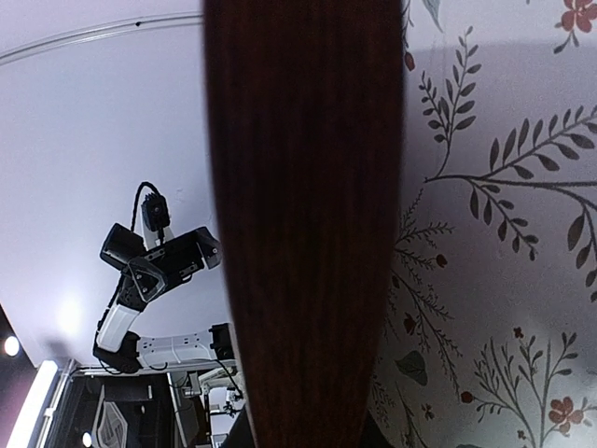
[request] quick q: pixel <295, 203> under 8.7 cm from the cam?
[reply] yes
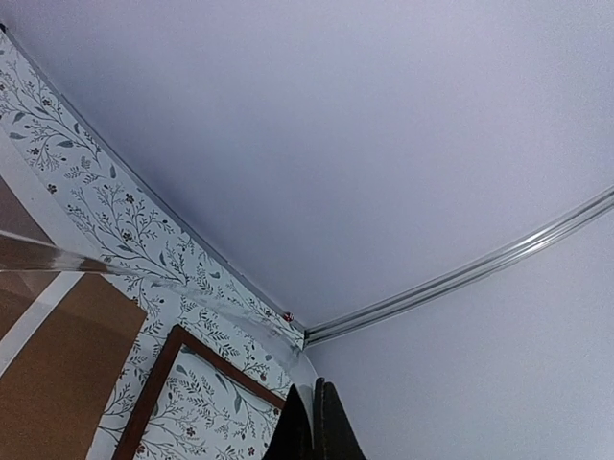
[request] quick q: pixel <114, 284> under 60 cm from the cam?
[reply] yes
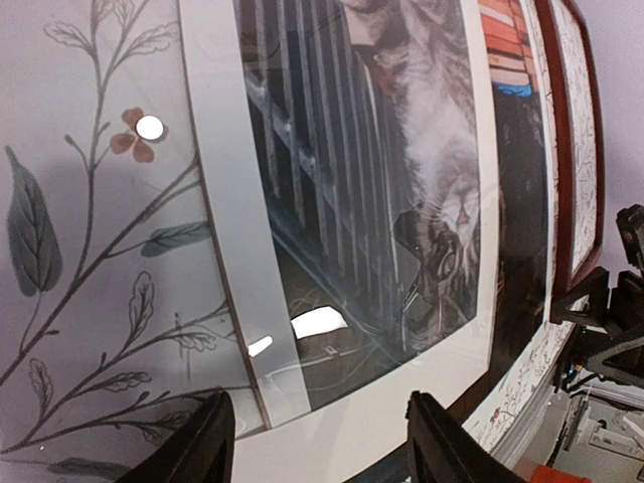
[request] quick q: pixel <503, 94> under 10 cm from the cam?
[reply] no
